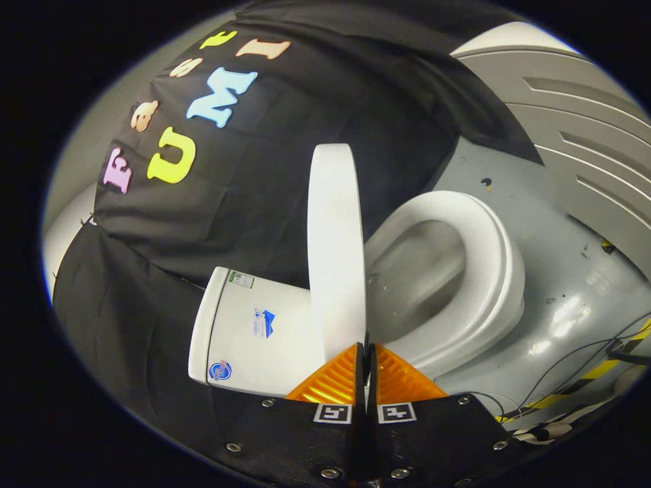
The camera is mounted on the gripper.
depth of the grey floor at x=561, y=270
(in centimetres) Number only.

30.4

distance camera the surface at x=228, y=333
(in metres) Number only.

0.406

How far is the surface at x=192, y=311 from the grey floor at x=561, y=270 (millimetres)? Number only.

1554

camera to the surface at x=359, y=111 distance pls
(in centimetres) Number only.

89.7

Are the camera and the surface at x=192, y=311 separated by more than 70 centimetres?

yes

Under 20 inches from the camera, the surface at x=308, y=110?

no

